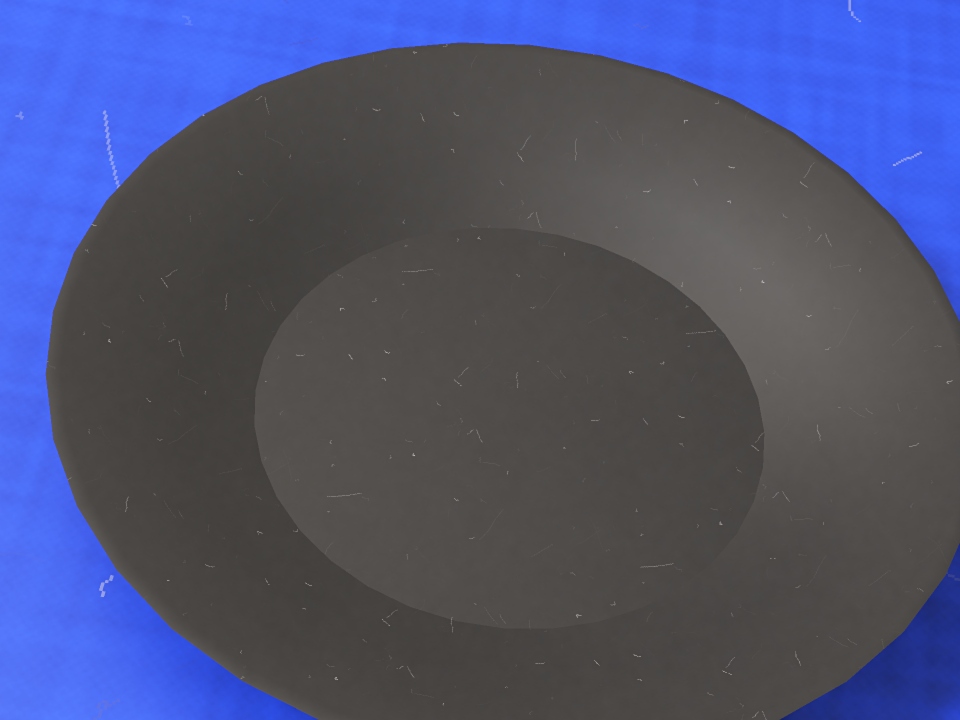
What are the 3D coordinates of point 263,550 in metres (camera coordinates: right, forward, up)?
(-0.044, 0.402, -0.038)

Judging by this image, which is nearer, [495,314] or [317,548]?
[317,548]

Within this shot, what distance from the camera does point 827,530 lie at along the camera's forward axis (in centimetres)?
41.4

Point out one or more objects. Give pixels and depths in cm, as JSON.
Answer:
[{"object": "plate", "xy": [510, 395], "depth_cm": 44.0}]

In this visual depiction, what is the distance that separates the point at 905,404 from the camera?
0.430 m

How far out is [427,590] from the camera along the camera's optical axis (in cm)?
40.5

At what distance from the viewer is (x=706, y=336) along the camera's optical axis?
1.497 ft

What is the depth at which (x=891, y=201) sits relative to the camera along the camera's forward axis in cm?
49.6

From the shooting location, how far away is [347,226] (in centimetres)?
46.5

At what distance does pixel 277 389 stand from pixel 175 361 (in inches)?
0.91

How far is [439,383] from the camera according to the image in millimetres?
440

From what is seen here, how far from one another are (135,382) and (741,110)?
6.31 inches

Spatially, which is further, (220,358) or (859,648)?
(220,358)

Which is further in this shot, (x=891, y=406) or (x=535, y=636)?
(x=891, y=406)

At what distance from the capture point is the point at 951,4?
54.9 centimetres

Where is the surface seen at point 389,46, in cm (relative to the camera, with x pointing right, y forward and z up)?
(-2.3, 51.8, 8.1)

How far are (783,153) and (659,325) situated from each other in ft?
0.172

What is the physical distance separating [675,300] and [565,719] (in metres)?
0.126
